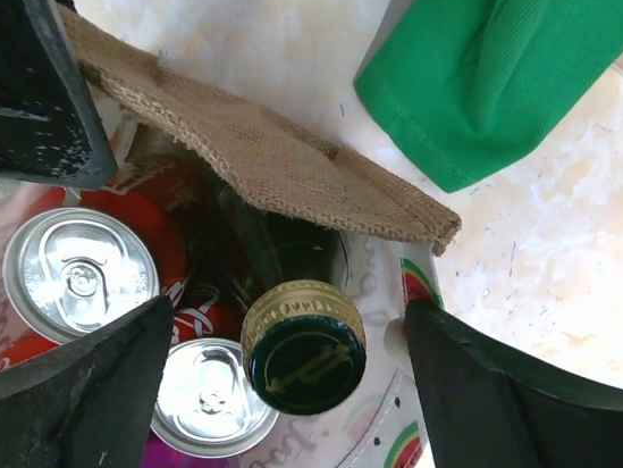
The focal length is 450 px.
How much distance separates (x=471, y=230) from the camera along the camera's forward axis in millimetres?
294

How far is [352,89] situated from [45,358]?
0.719 feet

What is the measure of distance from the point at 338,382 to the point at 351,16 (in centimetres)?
21.6

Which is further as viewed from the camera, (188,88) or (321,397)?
(188,88)

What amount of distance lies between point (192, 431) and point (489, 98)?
0.693 ft

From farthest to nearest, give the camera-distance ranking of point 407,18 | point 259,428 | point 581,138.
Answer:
point 581,138, point 407,18, point 259,428

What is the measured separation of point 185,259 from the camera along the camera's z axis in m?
0.17

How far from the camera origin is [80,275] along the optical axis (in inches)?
6.12

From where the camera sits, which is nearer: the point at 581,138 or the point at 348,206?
the point at 348,206

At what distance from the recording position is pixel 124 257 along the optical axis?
0.15 meters

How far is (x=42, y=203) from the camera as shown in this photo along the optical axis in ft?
0.51

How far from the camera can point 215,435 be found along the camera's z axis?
17.8cm

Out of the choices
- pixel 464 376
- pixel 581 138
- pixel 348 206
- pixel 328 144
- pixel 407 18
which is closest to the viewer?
pixel 464 376

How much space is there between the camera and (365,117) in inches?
10.54

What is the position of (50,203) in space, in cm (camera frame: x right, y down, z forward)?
(-9.1, -1.1, 15.2)

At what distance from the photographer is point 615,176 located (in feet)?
0.97

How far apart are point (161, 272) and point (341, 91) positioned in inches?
6.24

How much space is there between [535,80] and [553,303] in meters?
0.16

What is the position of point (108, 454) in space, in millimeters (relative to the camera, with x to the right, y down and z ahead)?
(-46, 50, 97)

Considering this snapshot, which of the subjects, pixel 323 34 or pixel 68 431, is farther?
pixel 323 34

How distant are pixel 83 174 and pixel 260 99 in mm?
148

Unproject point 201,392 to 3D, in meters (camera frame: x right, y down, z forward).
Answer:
(-0.043, 0.062, 0.172)

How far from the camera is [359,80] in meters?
0.26
